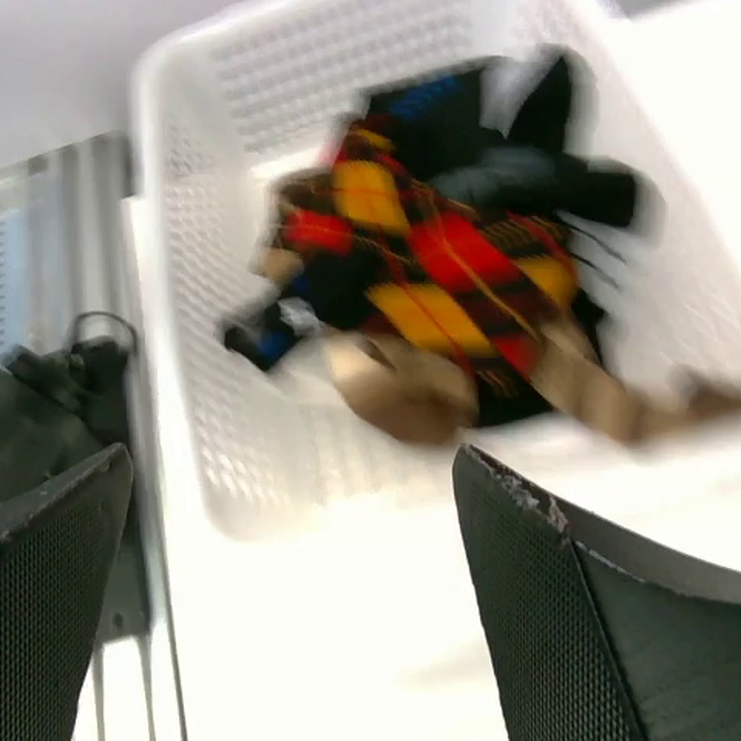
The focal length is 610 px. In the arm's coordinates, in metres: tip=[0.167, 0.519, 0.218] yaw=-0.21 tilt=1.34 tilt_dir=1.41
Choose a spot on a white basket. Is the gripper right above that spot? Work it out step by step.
White basket: pixel (241, 93)
Going straight down, the gripper lands at: (347, 539)
Error right in the picture ≈ -0.074 m
Error up in the picture ≈ 0.333 m
Picture right, in the arm's axes = (cos(yaw), sin(yaw)) = (cos(-0.21), sin(-0.21)) = (0.978, -0.208)
Picture up, in the arm's axes = (-sin(yaw), cos(yaw)) = (0.208, 0.978)
Move = error right × picture right + error up × picture up = -0.074 × (0.978, -0.208) + 0.333 × (0.208, 0.978) = (-0.003, 0.341) m
Target = tip + move = (0.167, 0.519) + (-0.003, 0.341) = (0.164, 0.860) m
Distance to move = √((-0.003)² + 0.341²) = 0.341 m
Lined up (within 0.02 m)? 0.341 ≥ 0.02, so no
